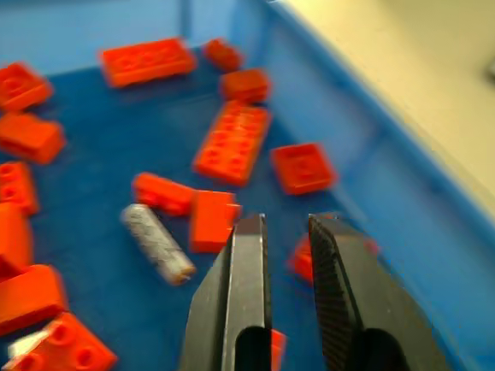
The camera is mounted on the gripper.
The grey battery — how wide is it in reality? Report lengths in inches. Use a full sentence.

The width across the grey battery works out to 0.7 inches.

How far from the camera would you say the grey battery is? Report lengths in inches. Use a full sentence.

The distance between the lens and the grey battery is 6.7 inches.

